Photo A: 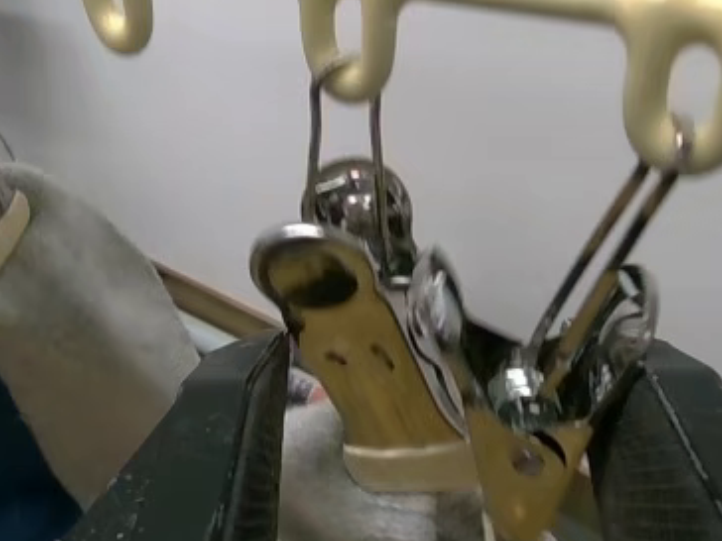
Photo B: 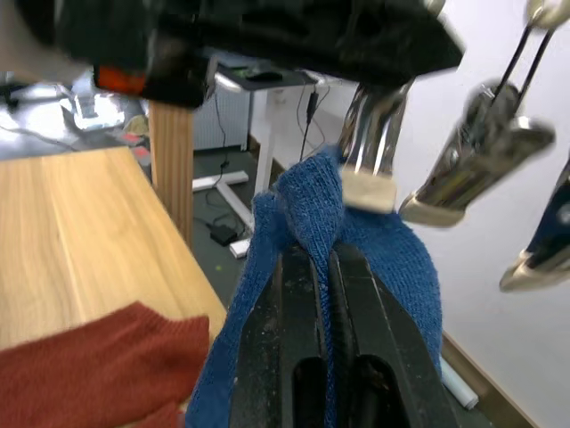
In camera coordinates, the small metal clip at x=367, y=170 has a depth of 4.6 inches.
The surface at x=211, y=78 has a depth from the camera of 4.6 inches.
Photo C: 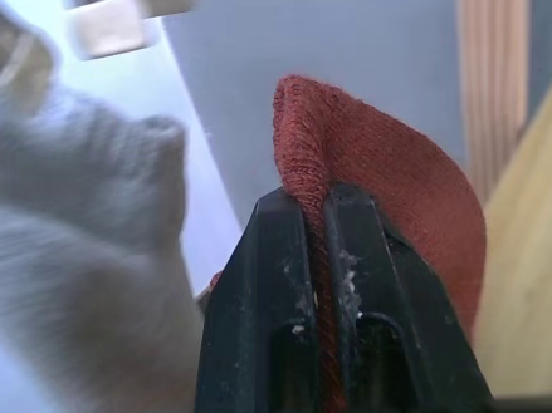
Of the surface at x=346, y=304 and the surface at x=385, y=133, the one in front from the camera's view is the surface at x=346, y=304.
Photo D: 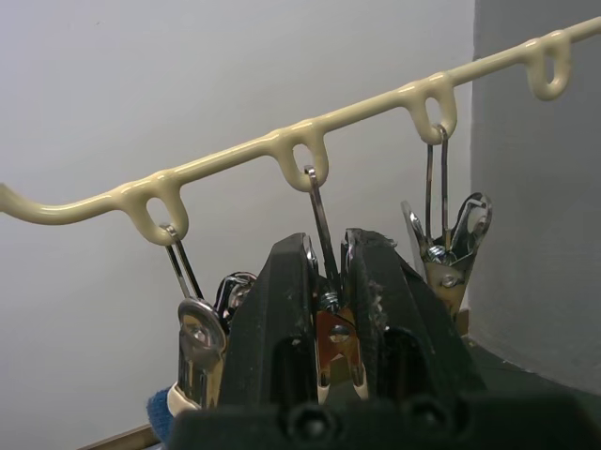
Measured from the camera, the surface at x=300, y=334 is 2.6 inches away.
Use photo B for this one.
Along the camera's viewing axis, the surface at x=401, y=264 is 4.3 inches out.
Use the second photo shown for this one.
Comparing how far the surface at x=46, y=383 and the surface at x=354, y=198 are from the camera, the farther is the surface at x=46, y=383.
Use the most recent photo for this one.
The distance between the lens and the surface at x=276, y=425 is 2.0 inches.
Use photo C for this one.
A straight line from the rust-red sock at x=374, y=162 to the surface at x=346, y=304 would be 2.2 inches long.
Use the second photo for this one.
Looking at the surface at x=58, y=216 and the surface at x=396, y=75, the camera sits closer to the surface at x=396, y=75.
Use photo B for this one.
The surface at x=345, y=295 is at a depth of 2.8 inches.
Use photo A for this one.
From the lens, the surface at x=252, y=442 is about 3.0 inches away.
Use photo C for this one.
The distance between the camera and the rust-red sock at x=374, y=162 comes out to 4.5 inches.
